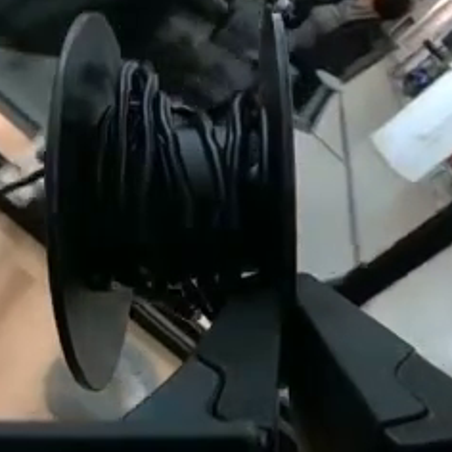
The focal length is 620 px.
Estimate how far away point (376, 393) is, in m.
0.06
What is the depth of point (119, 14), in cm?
25.6
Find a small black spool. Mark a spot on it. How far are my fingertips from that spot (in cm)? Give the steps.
Where the fingertips would meet: pixel (274, 303), depth: about 11.0 cm
Small black spool: pixel (171, 226), depth: about 11.2 cm
Ahead = object depth - fingertip depth = 11.2 - 11.0 = 0.2 cm
Right of the fingertips: about -1.8 cm
Down from the fingertips: about -1.3 cm
Total distance = sqrt(ahead^2 + right^2 + down^2) = sqrt(0.2^2 + (-1.8)^2 + (-1.3)^2) = 2.2 cm
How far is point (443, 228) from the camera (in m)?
0.76
